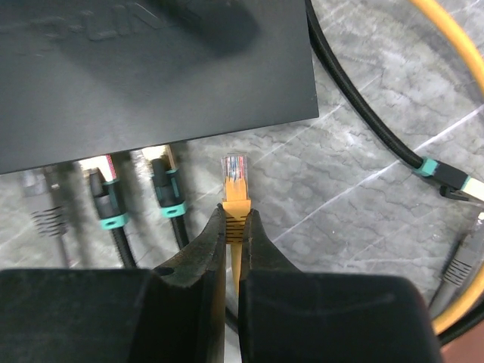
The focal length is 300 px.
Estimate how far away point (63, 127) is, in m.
0.121
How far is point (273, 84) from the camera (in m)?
0.120
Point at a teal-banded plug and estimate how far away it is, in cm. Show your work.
Pixel: (165, 178)
Opposite edges: (154, 184), (178, 177)
Apparent size = √((178 − 154)² + (184 − 177)²) = 25 px
Actual size ≈ 1.2 cm
Depth = focal length × actual size ÷ apparent size = 300 × 1.2 ÷ 25 = 14.4 cm
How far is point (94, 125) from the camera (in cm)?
12.1
